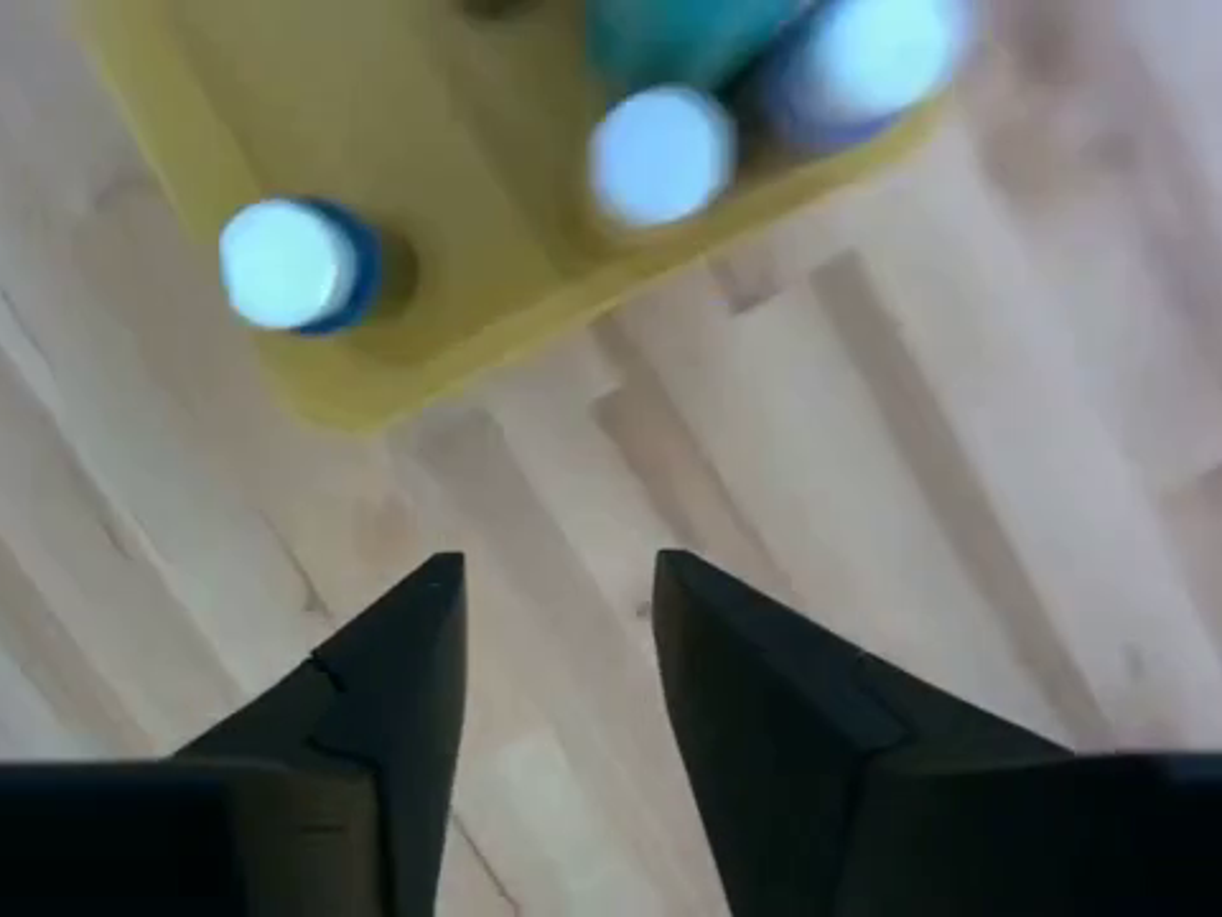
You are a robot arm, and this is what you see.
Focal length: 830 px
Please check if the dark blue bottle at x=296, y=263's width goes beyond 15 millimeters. Yes
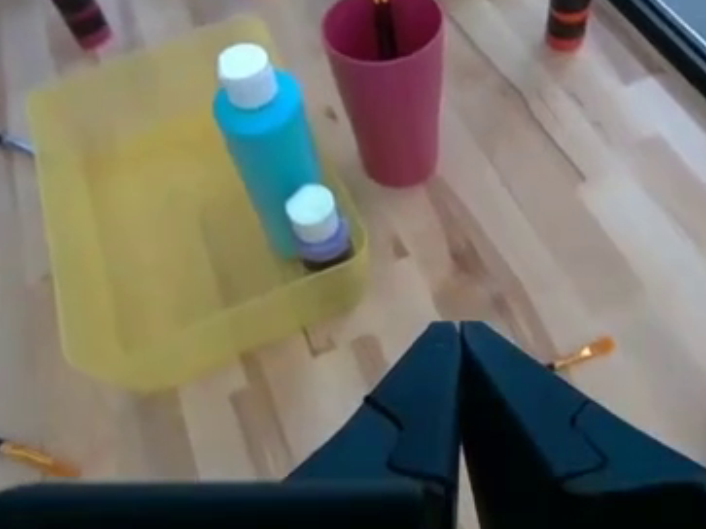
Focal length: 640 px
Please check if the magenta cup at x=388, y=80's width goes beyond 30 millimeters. Yes
